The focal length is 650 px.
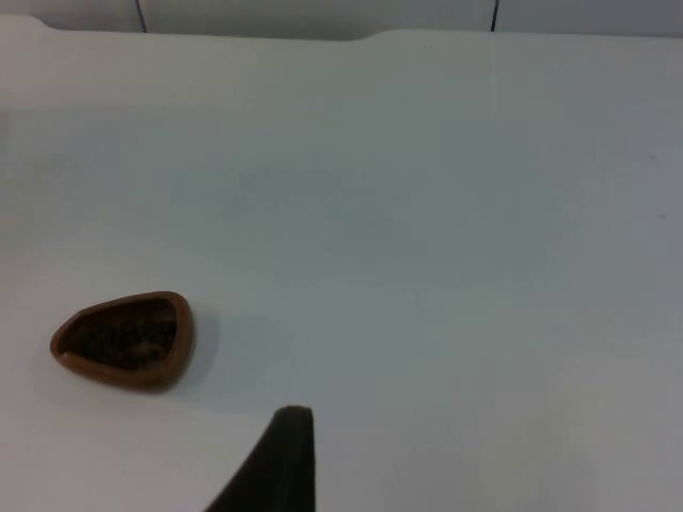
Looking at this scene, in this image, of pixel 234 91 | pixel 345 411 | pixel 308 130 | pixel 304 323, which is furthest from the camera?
pixel 234 91

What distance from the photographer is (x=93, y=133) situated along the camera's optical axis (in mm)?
621

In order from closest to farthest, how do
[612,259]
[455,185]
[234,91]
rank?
[612,259] → [455,185] → [234,91]

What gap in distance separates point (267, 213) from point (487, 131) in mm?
225

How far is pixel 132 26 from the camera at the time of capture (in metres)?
0.764

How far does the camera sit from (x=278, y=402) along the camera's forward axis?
431 mm

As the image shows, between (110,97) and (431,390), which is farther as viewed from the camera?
(110,97)

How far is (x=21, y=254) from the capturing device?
52.2 cm

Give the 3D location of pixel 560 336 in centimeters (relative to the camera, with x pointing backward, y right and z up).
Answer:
(-46.1, 15.5, -4.4)

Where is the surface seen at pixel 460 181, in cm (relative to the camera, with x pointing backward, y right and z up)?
(-56.8, 10.5, 8.1)

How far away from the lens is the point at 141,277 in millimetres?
504

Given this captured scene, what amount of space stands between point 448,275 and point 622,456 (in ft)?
0.565

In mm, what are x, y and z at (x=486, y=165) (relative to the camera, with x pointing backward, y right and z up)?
(-580, 130, 97)

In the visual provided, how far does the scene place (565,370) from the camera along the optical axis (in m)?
0.443

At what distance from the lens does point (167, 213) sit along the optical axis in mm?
549

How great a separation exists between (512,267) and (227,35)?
45.9cm

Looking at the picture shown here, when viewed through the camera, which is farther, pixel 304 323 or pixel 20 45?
pixel 20 45

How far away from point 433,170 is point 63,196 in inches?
12.70

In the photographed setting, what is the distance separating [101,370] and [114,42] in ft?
1.460

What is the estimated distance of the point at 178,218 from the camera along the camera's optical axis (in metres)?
0.545

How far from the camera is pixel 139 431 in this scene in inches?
16.55

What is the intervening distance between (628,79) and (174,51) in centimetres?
47.5
